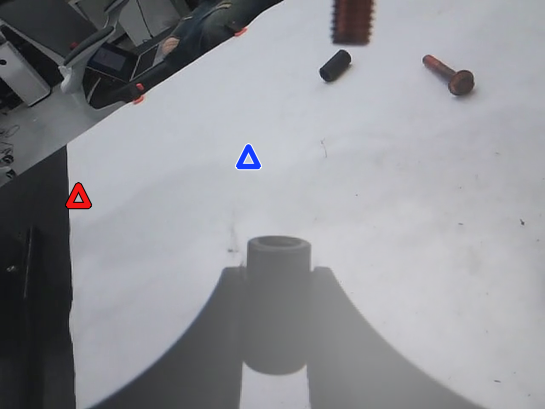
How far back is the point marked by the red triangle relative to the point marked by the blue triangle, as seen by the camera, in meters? About 0.094 meters further away.
